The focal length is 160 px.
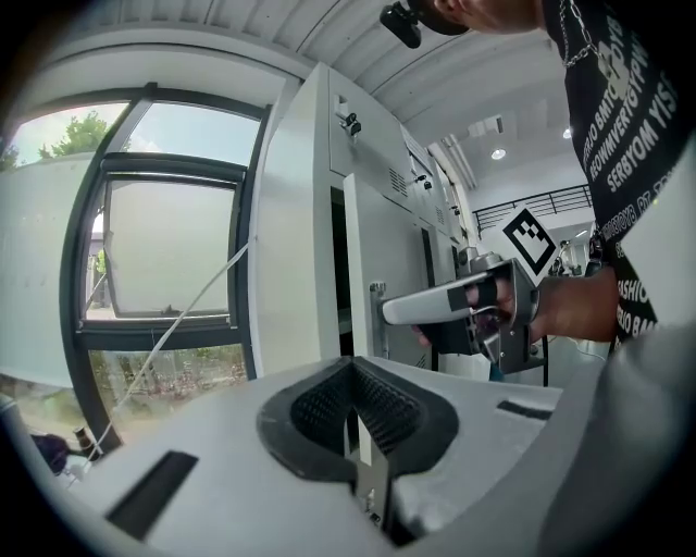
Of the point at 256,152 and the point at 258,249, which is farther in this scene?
the point at 256,152

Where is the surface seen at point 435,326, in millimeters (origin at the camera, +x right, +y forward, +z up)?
(105, 181, -60)

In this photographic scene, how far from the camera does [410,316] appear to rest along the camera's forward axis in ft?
0.498

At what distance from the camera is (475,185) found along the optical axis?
17.228ft

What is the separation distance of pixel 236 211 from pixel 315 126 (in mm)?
756

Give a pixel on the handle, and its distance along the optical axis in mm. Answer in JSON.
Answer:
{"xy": [376, 291], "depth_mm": 205}

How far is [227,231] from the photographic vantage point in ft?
2.489

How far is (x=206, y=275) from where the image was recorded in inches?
26.98

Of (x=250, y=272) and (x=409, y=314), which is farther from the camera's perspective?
(x=250, y=272)

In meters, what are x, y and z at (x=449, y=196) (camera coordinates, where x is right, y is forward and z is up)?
(0.516, 0.717, 0.416)

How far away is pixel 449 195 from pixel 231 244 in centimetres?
116.1

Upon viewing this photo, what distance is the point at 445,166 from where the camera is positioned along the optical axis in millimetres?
4332

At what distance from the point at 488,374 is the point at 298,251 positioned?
5.313ft

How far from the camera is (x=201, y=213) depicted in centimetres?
66.8

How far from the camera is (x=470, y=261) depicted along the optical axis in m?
0.169

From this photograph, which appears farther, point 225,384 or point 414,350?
point 225,384

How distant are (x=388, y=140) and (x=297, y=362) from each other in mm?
577

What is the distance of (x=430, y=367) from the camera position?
0.366m
